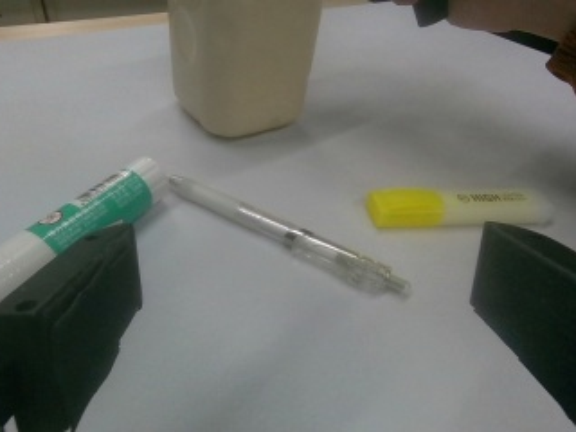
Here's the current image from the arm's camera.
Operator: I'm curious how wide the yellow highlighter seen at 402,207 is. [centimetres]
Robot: About 2.0 cm.
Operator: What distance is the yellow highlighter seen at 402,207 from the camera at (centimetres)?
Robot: 22.2 cm from the camera.
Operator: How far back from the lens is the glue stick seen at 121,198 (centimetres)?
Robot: Looks like 18.8 cm.
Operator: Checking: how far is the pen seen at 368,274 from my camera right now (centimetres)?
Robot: 19.4 cm.
